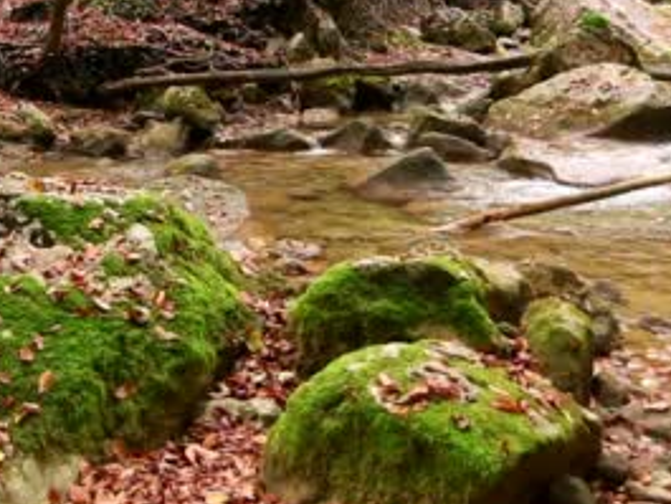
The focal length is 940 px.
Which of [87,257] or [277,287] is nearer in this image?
[87,257]

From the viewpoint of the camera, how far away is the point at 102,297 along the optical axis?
5.13 meters

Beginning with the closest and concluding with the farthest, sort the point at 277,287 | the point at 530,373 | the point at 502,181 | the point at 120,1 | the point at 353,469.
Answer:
the point at 353,469 < the point at 530,373 < the point at 277,287 < the point at 502,181 < the point at 120,1

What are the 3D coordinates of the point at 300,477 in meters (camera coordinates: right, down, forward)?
(-0.17, 1.00, 4.29)

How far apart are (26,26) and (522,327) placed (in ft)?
41.8

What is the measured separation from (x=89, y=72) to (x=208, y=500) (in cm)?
1272

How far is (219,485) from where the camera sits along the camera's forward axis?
14.6ft

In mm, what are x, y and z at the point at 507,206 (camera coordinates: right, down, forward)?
(1974, -545, 11380)

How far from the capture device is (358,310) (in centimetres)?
561

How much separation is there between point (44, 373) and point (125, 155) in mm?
9191

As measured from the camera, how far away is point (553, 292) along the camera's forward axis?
731 centimetres

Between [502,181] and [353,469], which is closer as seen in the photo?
[353,469]

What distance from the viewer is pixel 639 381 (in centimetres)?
636

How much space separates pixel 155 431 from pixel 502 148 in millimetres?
10346

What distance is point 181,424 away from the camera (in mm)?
4991

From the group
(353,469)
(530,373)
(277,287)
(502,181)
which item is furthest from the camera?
(502,181)

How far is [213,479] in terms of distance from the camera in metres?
4.52

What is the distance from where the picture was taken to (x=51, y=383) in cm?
455

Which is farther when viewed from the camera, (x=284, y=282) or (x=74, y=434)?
(x=284, y=282)

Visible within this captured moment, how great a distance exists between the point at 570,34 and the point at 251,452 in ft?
47.9

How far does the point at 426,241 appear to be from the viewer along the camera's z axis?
977 cm

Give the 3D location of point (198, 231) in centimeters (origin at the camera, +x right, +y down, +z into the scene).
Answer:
(-94, -14, 636)

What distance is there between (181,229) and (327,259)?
9.36 ft
